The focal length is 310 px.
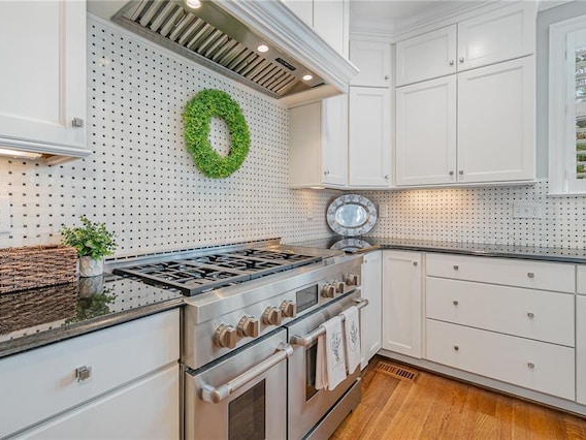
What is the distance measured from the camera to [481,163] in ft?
7.64

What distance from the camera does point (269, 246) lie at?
2.19 meters

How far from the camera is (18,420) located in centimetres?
64

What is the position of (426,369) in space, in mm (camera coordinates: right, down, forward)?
(1024, 1143, 2427)

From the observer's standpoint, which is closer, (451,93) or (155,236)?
(155,236)

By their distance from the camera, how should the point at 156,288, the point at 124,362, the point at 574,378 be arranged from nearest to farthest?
the point at 124,362, the point at 156,288, the point at 574,378

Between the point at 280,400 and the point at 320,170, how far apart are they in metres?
1.51

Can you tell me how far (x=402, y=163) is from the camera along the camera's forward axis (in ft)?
8.75

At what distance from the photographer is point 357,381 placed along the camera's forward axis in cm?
192

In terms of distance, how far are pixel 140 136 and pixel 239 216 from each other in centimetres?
77

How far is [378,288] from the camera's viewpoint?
8.14 ft

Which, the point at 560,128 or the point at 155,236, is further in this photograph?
the point at 560,128

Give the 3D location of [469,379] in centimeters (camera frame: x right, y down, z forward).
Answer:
(126, 113, 226)

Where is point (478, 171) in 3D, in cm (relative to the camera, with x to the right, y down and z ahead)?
(136, -35, 234)

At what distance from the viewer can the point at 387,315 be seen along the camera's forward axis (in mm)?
2530

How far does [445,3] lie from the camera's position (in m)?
2.35

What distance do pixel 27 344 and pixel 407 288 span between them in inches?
91.2

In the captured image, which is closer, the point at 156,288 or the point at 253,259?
the point at 156,288

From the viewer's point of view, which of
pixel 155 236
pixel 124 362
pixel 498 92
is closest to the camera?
pixel 124 362

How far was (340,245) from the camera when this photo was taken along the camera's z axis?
2.45 m

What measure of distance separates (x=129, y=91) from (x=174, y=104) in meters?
0.23

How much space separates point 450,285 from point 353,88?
5.59 feet

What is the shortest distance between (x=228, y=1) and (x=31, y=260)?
116 centimetres
